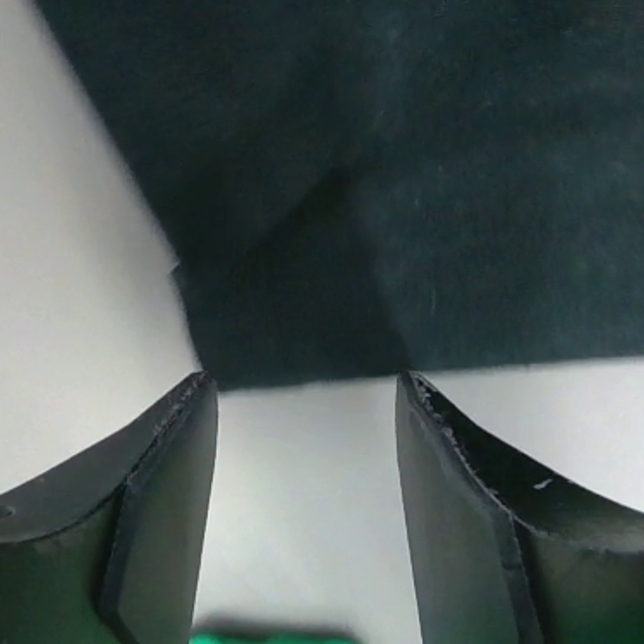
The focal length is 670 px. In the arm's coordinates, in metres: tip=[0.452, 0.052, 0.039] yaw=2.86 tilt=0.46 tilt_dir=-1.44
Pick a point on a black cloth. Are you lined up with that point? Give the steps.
Black cloth: pixel (430, 129)
Where the gripper would land: (318, 350)
Error right in the picture ~ 0.023 m
Error up in the picture ~ 0.056 m
Picture right, in the arm's axes = (cos(yaw), sin(yaw)) = (cos(2.86), sin(2.86)) = (-0.961, 0.278)
Picture up, in the arm's axes = (-sin(yaw), cos(yaw)) = (-0.278, -0.961)
Move = error right * picture right + error up * picture up = 0.023 * (-0.961, 0.278) + 0.056 * (-0.278, -0.961) = (-0.038, -0.047) m
New position = tip + move = (0.452, 0.052) + (-0.038, -0.047) = (0.414, 0.005) m
Distance to move = sqrt((-0.038)**2 + (-0.047)**2) = 0.060 m
Lined up (within 0.02 m)? 0.060 >= 0.02, so no
